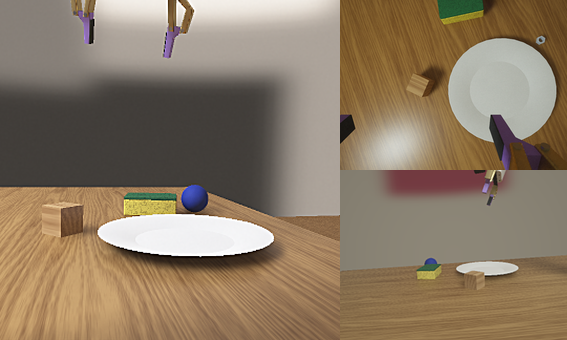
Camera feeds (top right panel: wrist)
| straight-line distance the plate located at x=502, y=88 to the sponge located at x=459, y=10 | 203 millimetres |
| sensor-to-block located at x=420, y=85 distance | 350 millimetres |
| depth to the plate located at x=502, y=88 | 350 millimetres |
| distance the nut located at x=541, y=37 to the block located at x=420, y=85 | 297 millimetres |
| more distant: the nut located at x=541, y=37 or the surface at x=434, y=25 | The surface at x=434, y=25 |
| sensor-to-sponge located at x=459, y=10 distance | 338 millimetres |
